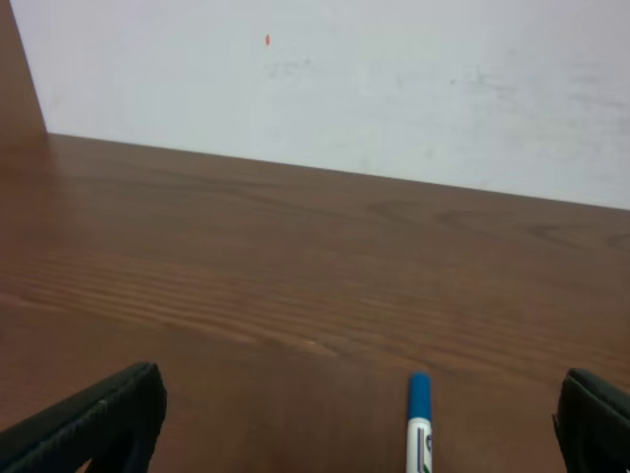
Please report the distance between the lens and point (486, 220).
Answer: 20.3 in
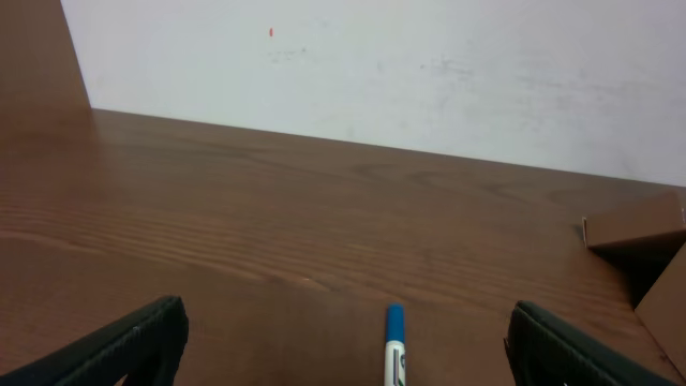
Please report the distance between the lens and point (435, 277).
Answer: 13.8 in
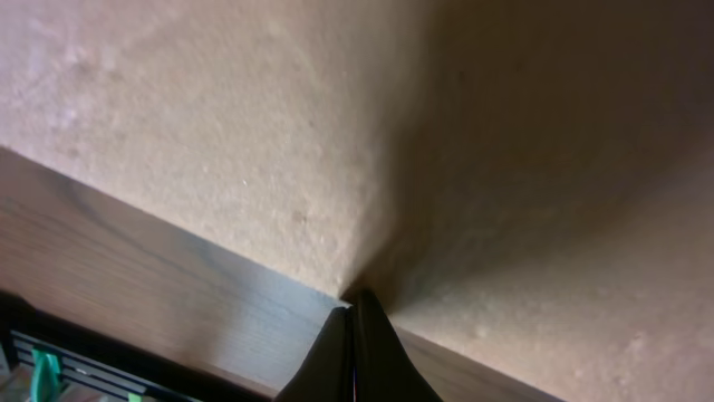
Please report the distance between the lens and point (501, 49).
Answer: 5.3 in
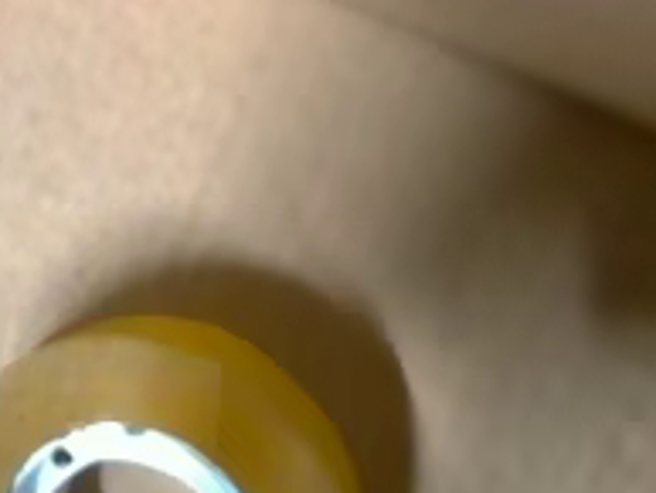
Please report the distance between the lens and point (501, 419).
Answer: 5.5 in
